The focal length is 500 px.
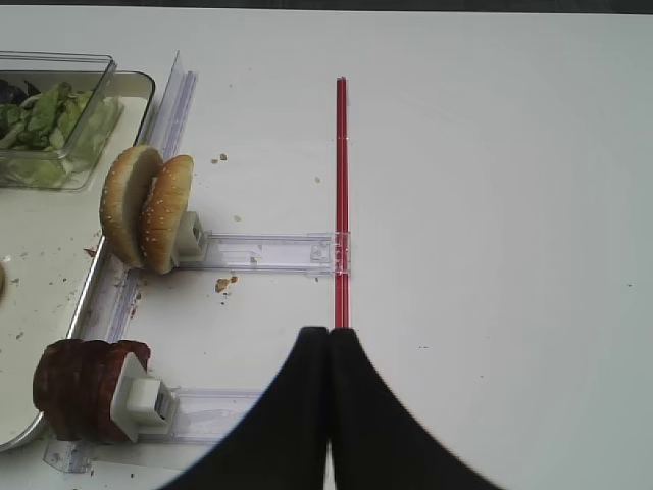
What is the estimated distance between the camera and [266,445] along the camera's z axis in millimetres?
70

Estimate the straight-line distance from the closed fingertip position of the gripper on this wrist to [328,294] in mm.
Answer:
263

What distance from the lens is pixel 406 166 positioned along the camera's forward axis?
465 mm

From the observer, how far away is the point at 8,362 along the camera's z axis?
34.7 cm

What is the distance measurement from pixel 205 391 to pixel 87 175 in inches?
9.30

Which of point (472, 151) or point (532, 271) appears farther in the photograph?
point (472, 151)

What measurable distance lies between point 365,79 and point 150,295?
1.052 feet

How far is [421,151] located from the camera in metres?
0.479

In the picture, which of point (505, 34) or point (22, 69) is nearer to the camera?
point (22, 69)

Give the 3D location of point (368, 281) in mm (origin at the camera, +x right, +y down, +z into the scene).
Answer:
(31, 40, 390)

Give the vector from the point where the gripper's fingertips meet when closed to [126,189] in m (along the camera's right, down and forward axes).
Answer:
(-0.133, -0.052, 0.207)

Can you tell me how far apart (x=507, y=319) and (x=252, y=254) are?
0.204 m

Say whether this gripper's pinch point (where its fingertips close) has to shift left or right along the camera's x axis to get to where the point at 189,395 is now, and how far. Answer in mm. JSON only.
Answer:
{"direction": "left", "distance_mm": 94}

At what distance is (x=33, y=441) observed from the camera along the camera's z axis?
1.045ft

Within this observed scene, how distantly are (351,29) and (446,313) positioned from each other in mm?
380

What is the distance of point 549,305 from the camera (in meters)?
0.383

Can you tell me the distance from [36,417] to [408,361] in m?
0.242

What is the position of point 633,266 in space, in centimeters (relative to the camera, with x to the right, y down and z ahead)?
(24.5, 3.0, 40.6)

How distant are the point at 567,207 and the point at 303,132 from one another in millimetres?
253

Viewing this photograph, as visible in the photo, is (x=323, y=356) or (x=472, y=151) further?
(x=472, y=151)

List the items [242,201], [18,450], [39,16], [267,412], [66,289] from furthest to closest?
[39,16], [242,201], [66,289], [18,450], [267,412]

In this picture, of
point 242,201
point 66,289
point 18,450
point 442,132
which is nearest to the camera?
point 18,450

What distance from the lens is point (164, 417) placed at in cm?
30.8

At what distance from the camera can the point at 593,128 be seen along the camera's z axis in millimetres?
505

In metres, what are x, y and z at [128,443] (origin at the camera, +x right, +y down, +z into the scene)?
(-0.127, 0.135, 0.318)

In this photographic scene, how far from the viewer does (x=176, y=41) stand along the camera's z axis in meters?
0.578

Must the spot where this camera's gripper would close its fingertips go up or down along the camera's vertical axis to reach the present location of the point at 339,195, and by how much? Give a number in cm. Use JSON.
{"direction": "up", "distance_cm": 5.6}
